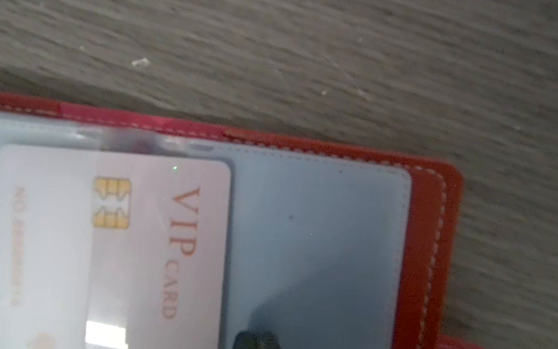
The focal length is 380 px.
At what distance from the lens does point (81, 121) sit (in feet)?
0.29

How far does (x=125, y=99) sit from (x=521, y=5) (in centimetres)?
9.8

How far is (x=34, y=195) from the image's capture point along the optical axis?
0.09m

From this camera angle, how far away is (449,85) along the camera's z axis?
0.296 ft

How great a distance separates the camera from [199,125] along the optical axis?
0.09 metres

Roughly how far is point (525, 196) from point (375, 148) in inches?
1.47

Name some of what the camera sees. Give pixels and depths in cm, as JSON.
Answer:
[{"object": "whitish-pink plastic card", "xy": [115, 262], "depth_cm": 8.8}]

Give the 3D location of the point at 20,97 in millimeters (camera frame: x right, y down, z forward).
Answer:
(-67, -19, 95)

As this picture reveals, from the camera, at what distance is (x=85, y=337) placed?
9.1cm

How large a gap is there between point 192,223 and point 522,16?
0.09 meters

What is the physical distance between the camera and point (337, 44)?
3.54 inches

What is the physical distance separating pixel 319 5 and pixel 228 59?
0.03 metres

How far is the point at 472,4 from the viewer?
8.7cm

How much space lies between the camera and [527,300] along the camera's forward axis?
3.88 inches

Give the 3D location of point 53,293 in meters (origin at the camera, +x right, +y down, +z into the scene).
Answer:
(-0.052, 0.025, 0.090)
